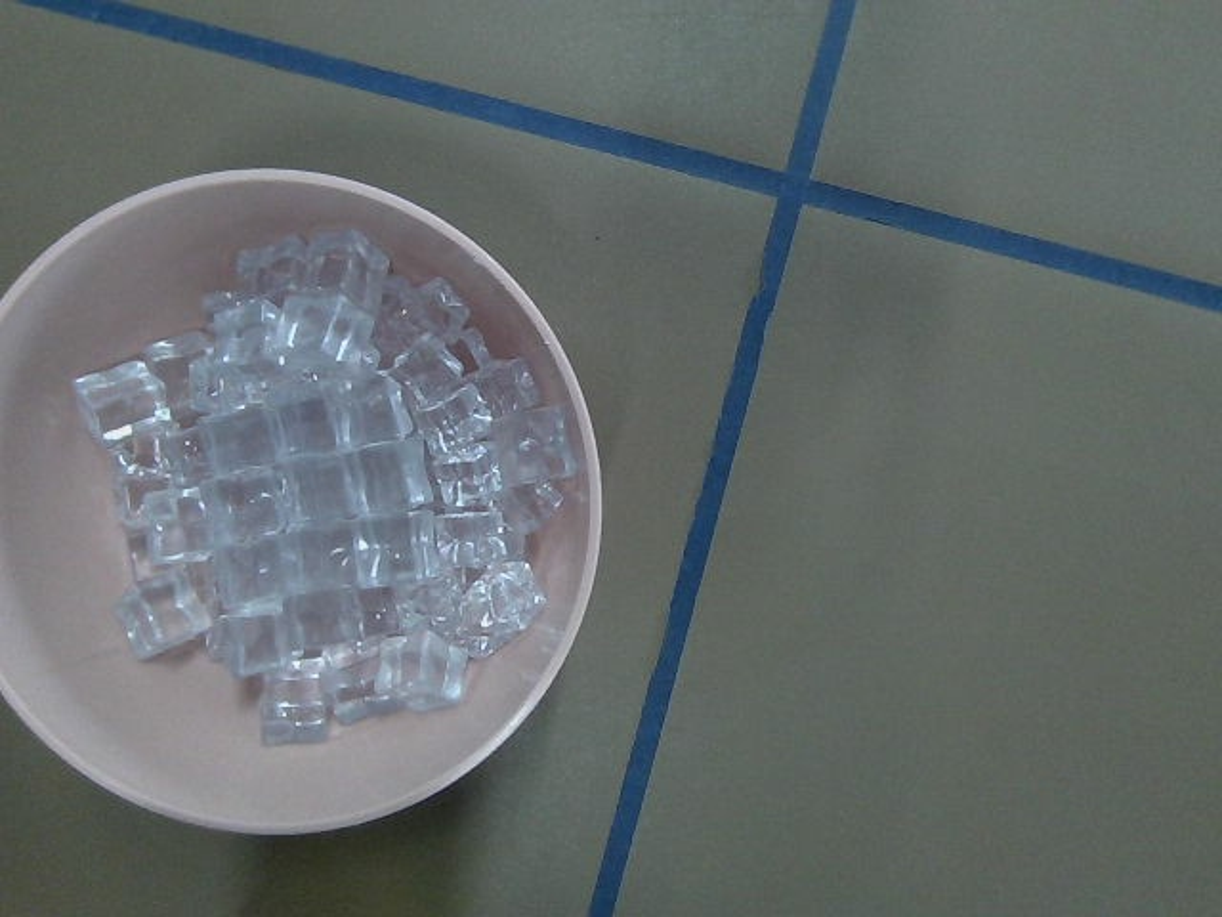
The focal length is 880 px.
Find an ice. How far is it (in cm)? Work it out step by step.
Pixel: (121, 396)
Endpoints: (112, 368), (132, 428)
Apparent span = √((132 - 112)² + (428 - 368)²) = 63 px
Physical span ≈ 2.2 cm
Depth = focal length × physical span / apparent span = 880 × 2.2 / 63 = 30.7 cm
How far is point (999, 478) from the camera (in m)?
0.360
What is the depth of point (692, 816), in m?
0.367
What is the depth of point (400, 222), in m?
0.272
